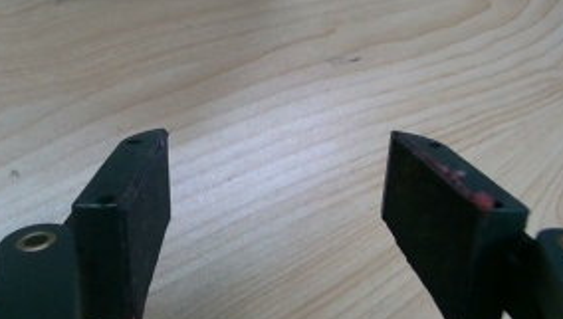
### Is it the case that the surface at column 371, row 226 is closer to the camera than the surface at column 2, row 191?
Nope.

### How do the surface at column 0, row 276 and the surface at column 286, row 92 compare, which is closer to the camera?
surface at column 0, row 276

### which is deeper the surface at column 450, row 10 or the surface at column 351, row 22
surface at column 450, row 10

